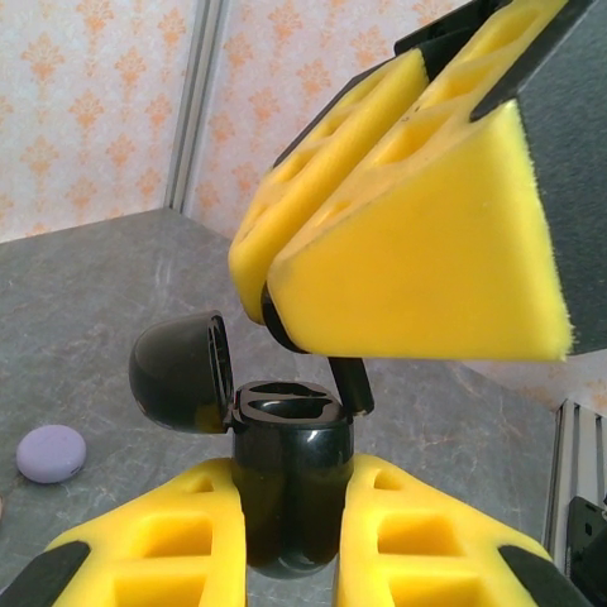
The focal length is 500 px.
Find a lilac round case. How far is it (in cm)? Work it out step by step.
Pixel: (52, 454)
Edges: (50, 425), (50, 483)
Apparent size = 483 - 425 = 58 px
Physical size ~ 4.7 cm
Distance from the camera = focal length * physical size / apparent size = 500 * 4.7 / 58 = 40.5 cm
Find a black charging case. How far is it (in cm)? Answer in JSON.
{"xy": [290, 436], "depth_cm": 7.4}
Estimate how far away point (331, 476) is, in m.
0.076
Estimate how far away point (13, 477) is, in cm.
37.1
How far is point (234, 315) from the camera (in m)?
0.649
